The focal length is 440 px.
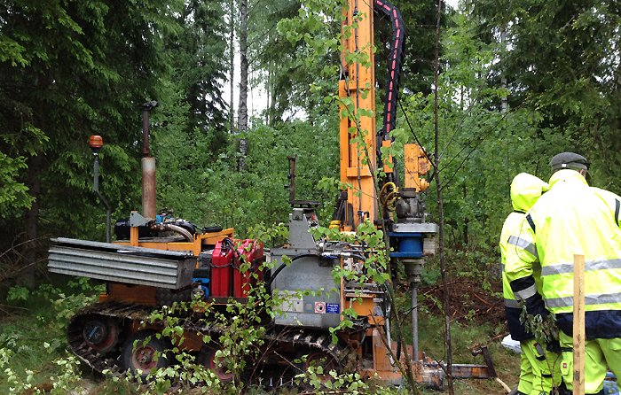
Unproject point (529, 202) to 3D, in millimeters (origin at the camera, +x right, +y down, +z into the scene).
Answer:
(1809, 40, 3674)

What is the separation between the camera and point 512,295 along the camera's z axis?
3566 mm

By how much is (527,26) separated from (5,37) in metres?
9.42

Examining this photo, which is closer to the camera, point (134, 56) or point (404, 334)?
point (404, 334)

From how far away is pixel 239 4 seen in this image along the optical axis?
21.1 meters

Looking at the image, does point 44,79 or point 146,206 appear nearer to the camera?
point 146,206

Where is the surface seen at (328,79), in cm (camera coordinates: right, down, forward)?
(46, -302, 1134)

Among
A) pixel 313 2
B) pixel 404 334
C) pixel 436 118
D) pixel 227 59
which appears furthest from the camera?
pixel 227 59

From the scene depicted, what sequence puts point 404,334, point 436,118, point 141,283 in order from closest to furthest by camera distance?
1. point 436,118
2. point 141,283
3. point 404,334

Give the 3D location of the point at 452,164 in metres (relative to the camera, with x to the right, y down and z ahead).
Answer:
(2.98, -0.70, 9.30)

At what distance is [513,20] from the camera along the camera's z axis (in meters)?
10.1

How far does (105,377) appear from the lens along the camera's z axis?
5.72m

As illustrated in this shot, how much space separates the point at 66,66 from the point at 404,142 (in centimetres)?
777

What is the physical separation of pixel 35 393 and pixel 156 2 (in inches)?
310

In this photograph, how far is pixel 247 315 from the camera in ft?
12.5

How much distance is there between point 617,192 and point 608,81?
2097mm

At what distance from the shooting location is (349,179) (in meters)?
6.18

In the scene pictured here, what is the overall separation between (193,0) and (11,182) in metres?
15.2

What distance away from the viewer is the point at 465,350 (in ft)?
21.9

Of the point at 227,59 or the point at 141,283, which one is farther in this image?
the point at 227,59

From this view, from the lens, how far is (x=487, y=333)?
7301mm

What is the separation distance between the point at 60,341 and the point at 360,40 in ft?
19.7

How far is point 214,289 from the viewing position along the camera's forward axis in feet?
18.4
